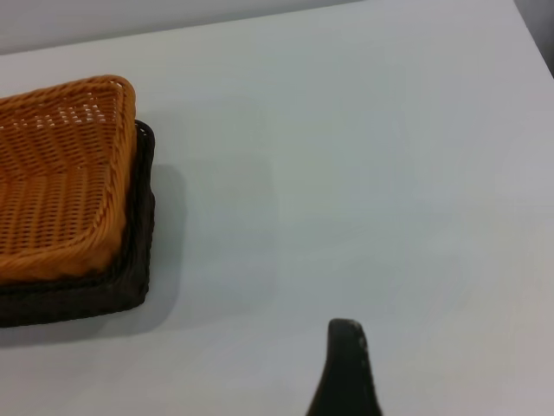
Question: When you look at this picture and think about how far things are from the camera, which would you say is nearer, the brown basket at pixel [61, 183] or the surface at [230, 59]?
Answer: The brown basket at pixel [61, 183].

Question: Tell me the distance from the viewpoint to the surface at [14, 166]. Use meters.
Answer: 0.580 m.

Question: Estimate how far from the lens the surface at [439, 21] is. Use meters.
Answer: 0.664 m.

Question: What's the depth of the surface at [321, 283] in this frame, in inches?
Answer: 19.9 in.

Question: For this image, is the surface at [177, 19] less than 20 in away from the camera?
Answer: Nope.

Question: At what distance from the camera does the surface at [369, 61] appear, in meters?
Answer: 0.644 m.

